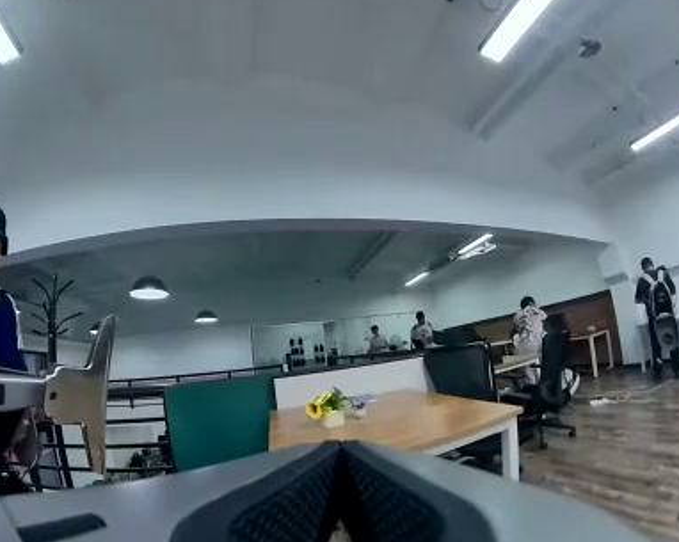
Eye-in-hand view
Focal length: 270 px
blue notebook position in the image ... not in frame
pixel of the table ... (390, 420)
depth order the point at (98, 215) vs the point at (400, 416) - farther ... the point at (98, 215)
